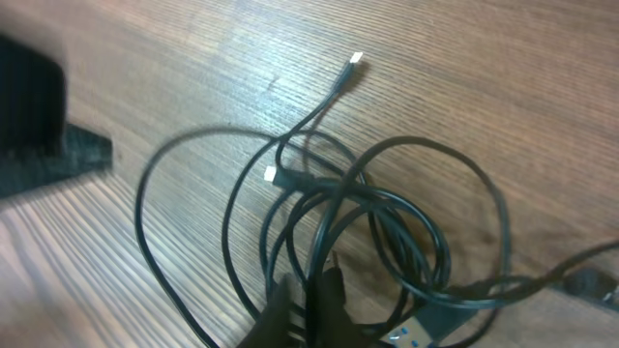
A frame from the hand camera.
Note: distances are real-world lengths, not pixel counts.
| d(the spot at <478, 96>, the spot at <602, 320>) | 12.2 centimeters |
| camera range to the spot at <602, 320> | 14.4 centimeters |
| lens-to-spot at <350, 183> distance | 18.4 centimeters |
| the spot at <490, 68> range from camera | 17.5 centimeters |
